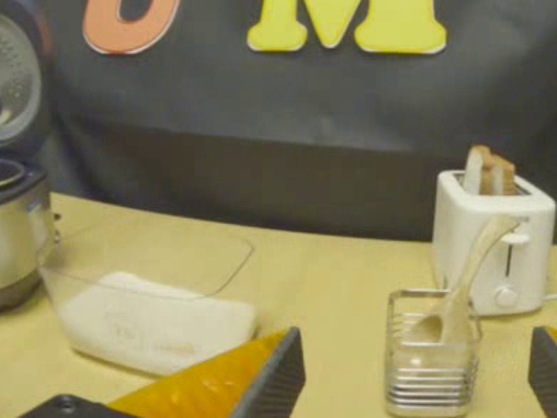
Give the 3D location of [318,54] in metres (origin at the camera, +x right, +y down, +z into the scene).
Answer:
(0.056, -0.283, 0.718)

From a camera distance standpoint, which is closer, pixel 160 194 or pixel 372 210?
pixel 372 210

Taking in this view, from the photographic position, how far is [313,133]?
74.9cm

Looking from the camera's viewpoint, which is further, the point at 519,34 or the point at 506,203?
the point at 519,34

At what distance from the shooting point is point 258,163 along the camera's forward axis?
0.814 meters

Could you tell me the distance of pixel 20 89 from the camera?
1.664 feet

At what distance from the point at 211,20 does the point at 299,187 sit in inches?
15.01

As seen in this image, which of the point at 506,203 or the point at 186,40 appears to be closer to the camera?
the point at 506,203

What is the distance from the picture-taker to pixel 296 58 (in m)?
0.735

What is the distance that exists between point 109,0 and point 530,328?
40.03 inches

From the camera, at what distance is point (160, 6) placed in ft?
2.717

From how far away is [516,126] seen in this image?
61.3 centimetres

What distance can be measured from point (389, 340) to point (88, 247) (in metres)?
0.559

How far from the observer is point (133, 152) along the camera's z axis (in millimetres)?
930

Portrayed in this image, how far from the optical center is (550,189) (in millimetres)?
642

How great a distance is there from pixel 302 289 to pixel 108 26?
73.2cm

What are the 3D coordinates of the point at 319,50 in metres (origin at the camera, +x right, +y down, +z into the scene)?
(0.058, -0.290, 0.715)
